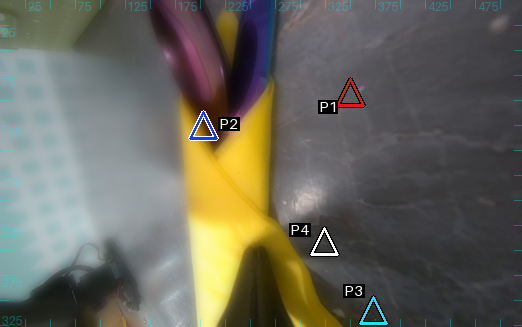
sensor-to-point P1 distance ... 55 millimetres
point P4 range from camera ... 72 millimetres
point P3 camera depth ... 66 millimetres
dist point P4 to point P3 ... 27 millimetres
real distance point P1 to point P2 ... 61 millimetres
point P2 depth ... 85 millimetres
